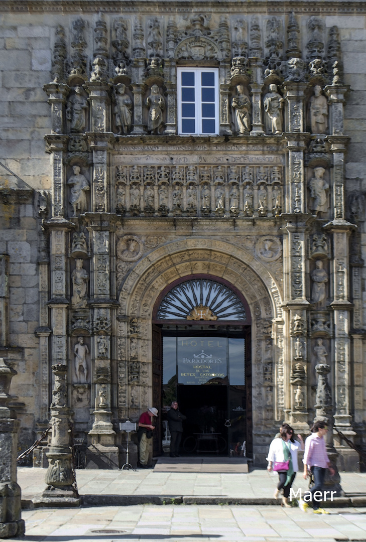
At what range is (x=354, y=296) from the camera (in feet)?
58.7

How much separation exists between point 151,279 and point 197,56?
18.4 feet

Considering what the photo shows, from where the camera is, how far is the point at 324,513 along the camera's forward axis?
11.8m

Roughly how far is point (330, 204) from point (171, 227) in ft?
12.6

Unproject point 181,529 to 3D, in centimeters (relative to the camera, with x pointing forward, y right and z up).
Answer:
(1062, -2, -361)

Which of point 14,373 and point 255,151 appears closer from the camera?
point 14,373

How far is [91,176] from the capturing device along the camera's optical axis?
1814 cm

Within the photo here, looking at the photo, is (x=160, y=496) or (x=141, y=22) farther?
(x=141, y=22)

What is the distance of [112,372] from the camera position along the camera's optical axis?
1755 centimetres

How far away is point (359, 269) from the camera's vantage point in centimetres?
1795

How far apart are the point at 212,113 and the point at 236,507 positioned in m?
9.95

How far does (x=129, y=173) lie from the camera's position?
59.7 feet

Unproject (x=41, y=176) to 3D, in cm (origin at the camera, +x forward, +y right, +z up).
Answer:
(1836, -341, 229)

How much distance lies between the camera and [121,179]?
18.1 meters

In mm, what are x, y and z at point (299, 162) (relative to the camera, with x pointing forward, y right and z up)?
(18094, 2774, 2589)

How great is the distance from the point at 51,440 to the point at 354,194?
9.34 metres

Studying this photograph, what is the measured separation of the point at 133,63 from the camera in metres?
18.5

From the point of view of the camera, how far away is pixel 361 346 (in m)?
17.7

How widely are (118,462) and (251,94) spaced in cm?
927

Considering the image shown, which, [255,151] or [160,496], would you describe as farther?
[255,151]

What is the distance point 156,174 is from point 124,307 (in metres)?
3.27
